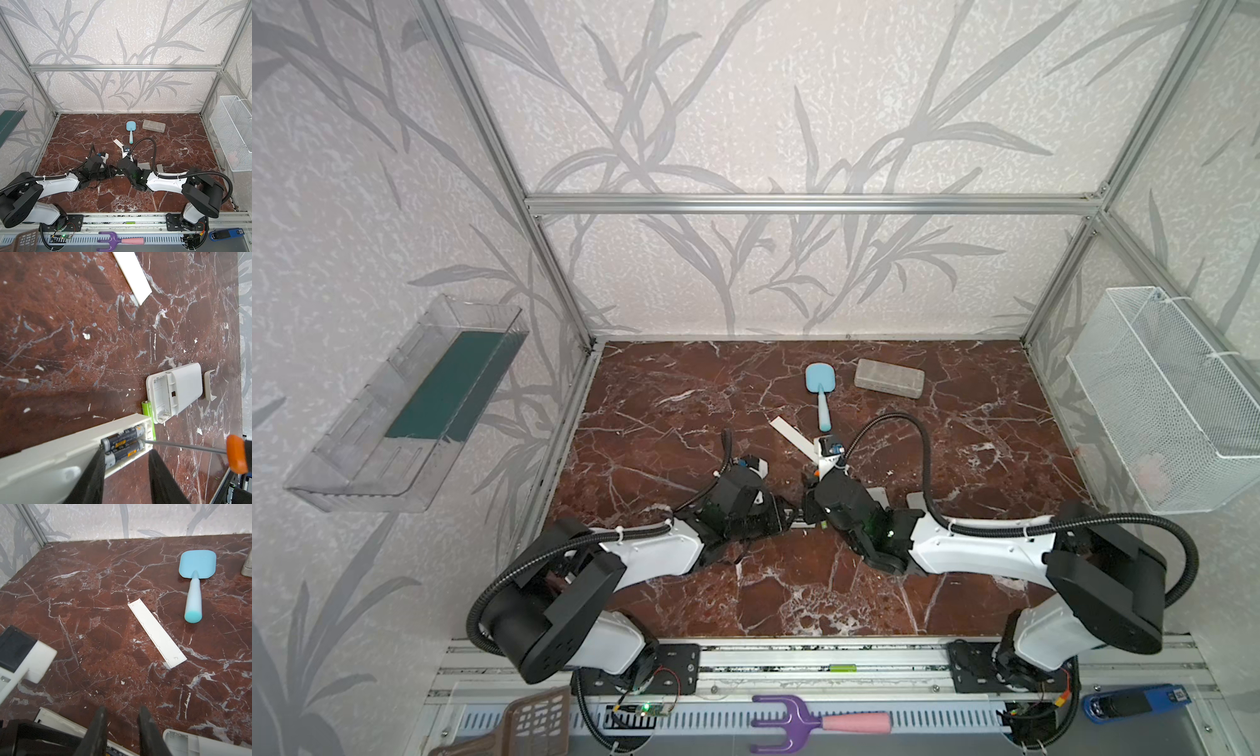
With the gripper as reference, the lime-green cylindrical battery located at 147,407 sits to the right.
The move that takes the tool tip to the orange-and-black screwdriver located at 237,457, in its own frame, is 6.1 cm to the right, 1.8 cm up and 1.2 cm back.
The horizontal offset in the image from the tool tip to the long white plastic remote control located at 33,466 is 4.8 cm to the left.
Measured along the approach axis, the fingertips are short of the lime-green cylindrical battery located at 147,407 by 6.2 cm.
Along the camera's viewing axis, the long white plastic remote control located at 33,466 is 7.5 cm out.
